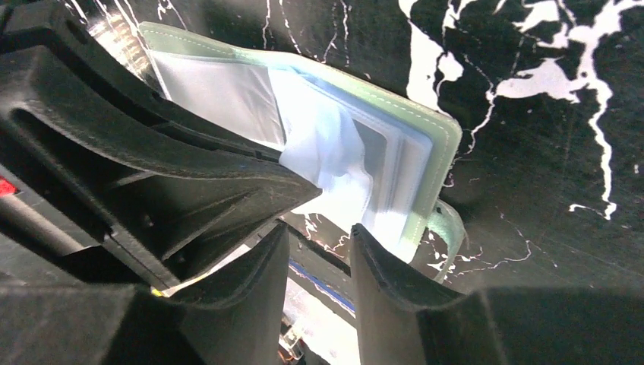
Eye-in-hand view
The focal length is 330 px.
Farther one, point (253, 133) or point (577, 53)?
point (253, 133)
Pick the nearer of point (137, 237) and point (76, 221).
point (76, 221)
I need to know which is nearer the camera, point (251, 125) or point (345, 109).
point (345, 109)
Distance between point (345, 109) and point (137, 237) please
8.8cm
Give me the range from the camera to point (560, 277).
12.4cm
